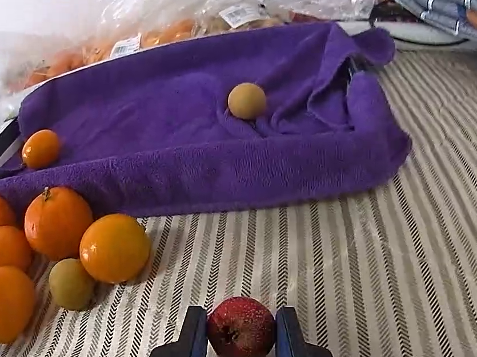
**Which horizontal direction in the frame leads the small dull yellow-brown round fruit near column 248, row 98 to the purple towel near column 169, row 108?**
left

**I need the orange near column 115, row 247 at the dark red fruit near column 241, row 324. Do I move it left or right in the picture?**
right

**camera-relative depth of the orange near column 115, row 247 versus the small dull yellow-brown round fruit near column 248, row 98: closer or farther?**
closer

